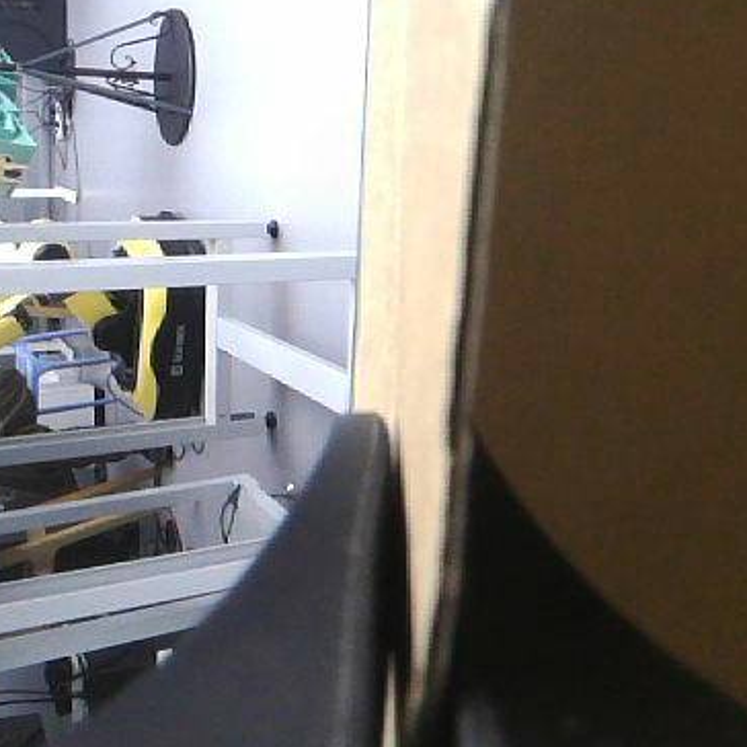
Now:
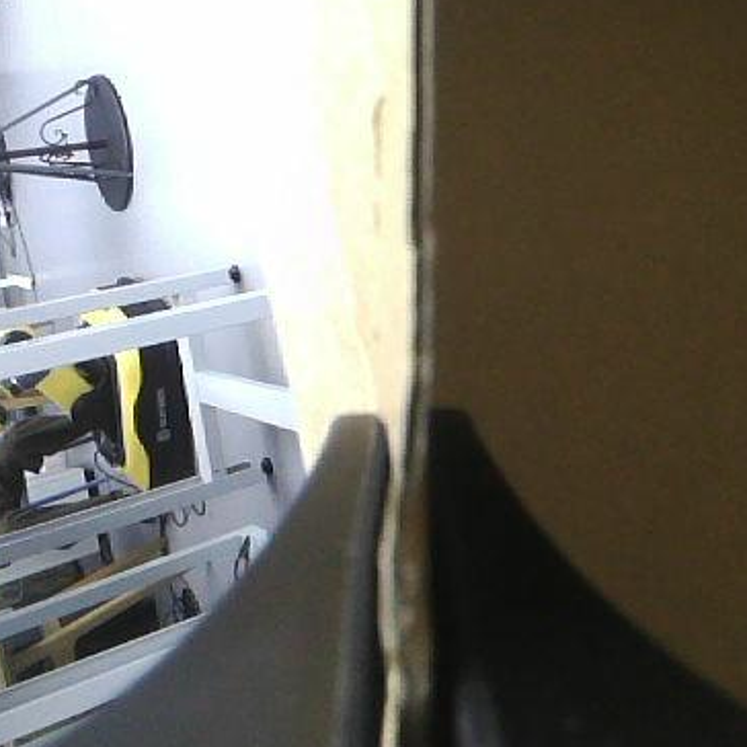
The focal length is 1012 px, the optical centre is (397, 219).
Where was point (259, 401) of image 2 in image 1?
[274, 357]
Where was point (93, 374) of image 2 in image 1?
[120, 300]
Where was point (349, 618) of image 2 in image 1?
on the gripper
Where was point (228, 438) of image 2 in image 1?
[238, 386]
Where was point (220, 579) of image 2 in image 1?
[206, 521]
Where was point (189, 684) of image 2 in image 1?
on the gripper
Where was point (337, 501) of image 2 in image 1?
on the gripper
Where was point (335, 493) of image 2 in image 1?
on the gripper
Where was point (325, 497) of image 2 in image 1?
on the gripper
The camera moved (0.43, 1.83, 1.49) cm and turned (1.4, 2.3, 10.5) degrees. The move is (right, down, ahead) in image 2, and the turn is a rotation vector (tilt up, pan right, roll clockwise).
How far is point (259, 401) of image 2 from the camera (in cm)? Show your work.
In image 1: (274, 357)
Lens distortion: small
Corrected for the turn = (274, 357) rotated by (-1.4, -2.3, -10.5) degrees = (262, 407)
Shift in y = 407 - 401 = 6 px, too small to triangulate
Depth by eye ≈ 279.7 cm
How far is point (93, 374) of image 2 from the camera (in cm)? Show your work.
In image 1: (120, 300)
Lens distortion: small
Corrected for the turn = (120, 300) rotated by (-1.4, -2.3, -10.5) degrees = (97, 380)
Shift in y = 380 - 374 = 6 px, too small to triangulate
Depth by eye ≈ 389.0 cm
